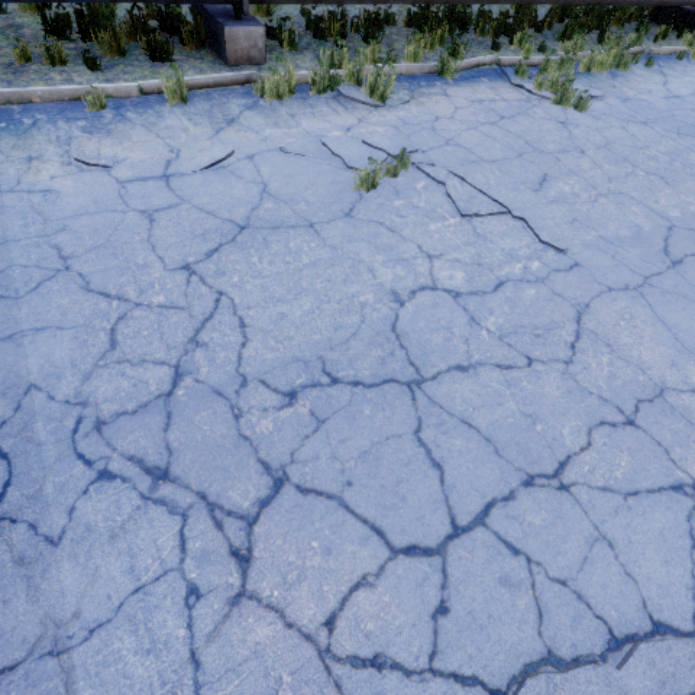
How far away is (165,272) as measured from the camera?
3765 mm

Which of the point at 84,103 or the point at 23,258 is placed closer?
the point at 23,258

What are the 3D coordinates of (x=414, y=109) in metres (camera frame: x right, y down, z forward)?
(0.96, -3.36, 6.22)

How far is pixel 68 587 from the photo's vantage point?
2389 mm

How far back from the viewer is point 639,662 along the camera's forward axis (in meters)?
2.25

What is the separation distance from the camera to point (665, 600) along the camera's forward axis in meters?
2.47

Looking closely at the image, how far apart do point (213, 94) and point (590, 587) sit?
6.42 m

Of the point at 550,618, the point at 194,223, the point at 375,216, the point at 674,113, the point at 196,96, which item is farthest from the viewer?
the point at 674,113

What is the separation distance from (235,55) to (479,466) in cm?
650

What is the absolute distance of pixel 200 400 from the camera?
3063 millimetres

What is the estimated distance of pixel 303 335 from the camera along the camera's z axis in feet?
11.4

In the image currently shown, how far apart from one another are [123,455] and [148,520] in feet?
1.41

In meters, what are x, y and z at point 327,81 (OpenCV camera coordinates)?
(-0.25, -3.74, 6.29)

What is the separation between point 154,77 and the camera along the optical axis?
6.04 metres

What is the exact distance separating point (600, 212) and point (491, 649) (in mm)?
4543

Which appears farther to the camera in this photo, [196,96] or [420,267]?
[196,96]

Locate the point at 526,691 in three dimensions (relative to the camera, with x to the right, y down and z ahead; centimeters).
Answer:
(82, 154, 214)

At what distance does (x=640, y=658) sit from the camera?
7.42 ft

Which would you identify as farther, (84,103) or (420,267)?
(84,103)

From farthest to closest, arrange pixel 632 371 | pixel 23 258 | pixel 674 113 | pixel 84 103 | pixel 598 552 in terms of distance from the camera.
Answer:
pixel 674 113 → pixel 84 103 → pixel 23 258 → pixel 632 371 → pixel 598 552

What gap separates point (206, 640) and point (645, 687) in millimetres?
2078

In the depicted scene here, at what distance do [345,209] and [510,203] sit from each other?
182 centimetres

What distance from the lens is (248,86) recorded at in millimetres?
6161
